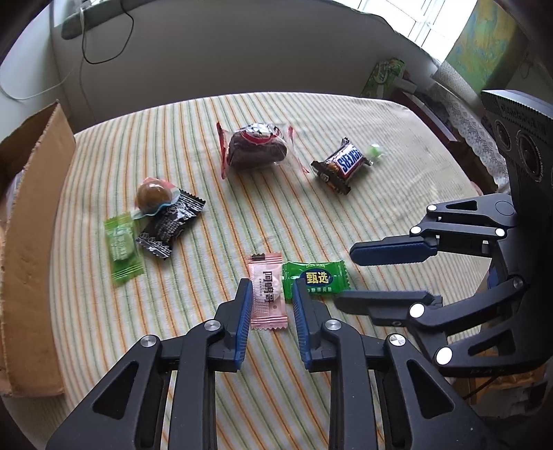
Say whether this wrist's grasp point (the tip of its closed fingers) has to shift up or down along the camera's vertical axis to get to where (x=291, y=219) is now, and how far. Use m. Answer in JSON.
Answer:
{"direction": "up", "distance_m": 0.043}

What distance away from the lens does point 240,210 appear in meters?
0.154

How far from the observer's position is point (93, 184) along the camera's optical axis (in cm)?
13.6

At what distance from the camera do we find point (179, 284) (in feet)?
0.399

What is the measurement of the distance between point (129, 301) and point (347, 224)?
17.2 cm

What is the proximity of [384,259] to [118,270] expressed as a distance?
0.581ft

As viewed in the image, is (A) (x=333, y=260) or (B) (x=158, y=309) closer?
(B) (x=158, y=309)

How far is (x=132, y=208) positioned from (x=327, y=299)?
0.518ft

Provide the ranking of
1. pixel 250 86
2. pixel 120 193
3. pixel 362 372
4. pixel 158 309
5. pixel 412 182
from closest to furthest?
pixel 362 372 → pixel 158 309 → pixel 120 193 → pixel 412 182 → pixel 250 86

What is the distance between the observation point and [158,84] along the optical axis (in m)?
0.430

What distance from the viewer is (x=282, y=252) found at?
145 mm

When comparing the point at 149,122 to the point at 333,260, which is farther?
the point at 149,122

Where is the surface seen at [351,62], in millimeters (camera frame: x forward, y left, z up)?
(569, -299, 628)

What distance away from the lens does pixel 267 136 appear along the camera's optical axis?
0.148 metres

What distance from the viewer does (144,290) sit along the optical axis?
11.4 centimetres

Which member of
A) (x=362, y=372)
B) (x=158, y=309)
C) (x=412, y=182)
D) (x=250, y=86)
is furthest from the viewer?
(x=250, y=86)

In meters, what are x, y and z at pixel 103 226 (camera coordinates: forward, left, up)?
(0.125, 0.129, 0.003)

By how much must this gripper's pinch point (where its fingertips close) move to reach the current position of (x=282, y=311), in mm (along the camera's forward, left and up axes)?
(-9, -7, -14)

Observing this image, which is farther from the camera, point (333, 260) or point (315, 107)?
point (315, 107)

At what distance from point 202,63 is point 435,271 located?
67.8 cm

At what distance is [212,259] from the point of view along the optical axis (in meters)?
0.133

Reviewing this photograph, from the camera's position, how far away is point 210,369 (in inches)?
2.40

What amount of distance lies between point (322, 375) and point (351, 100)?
363 millimetres

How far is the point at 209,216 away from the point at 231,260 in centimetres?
3.7

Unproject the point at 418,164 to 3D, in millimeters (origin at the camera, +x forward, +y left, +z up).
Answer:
(242, -211, 95)

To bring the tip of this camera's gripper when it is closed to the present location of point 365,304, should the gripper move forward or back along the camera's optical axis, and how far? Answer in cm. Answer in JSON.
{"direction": "back", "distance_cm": 3.2}

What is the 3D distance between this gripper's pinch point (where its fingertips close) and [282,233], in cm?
4.0
